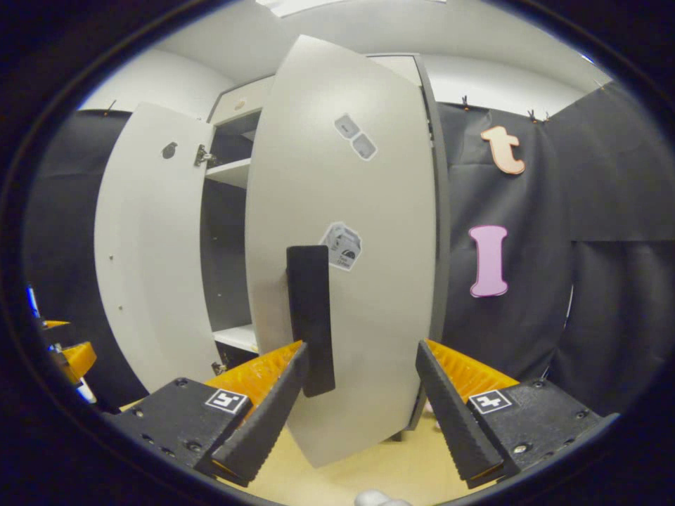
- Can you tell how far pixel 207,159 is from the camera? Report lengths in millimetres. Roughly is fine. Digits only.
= 439
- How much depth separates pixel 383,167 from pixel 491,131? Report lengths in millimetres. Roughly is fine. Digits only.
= 426
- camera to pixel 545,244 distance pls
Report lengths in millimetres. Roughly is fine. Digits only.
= 660
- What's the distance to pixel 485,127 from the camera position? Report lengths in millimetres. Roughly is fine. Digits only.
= 719
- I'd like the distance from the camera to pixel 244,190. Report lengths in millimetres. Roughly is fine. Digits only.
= 626
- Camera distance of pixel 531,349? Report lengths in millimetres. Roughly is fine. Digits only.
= 685
